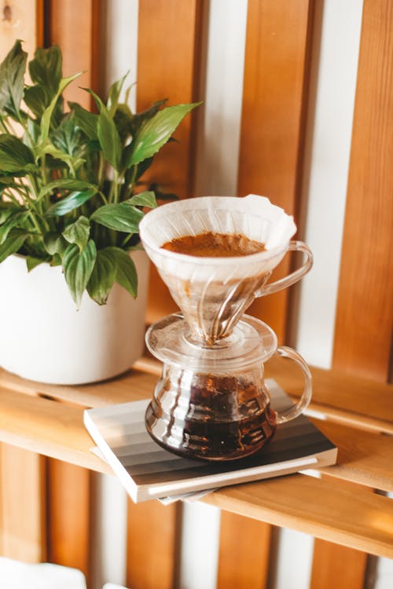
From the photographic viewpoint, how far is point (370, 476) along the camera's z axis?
34.0 inches

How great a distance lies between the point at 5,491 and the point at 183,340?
0.70 metres

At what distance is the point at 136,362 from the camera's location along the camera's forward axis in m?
1.09

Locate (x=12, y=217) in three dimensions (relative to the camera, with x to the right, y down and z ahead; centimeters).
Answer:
(-23, -10, 91)

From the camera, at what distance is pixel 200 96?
3.50ft

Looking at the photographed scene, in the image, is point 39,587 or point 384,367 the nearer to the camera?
point 384,367

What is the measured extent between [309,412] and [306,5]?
0.59 metres

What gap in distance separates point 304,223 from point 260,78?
219 millimetres

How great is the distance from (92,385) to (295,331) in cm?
33

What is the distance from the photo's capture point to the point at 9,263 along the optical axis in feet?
3.11

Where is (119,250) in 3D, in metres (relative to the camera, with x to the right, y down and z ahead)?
(-0.10, -0.06, 0.93)

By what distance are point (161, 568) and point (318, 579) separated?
292 millimetres

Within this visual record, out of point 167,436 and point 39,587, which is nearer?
point 167,436

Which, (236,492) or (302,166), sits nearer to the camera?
(236,492)

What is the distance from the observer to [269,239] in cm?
83

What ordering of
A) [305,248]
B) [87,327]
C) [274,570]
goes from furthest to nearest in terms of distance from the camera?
1. [274,570]
2. [87,327]
3. [305,248]

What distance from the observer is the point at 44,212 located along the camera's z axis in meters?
0.94

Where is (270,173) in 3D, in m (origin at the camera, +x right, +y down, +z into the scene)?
(0.11, -0.17, 1.04)

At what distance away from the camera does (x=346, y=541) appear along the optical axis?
31.0 inches

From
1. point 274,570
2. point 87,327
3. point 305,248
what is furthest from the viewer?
point 274,570

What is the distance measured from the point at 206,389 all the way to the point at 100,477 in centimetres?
60

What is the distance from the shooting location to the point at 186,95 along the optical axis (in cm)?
104

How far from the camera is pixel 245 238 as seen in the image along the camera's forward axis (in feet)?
2.81
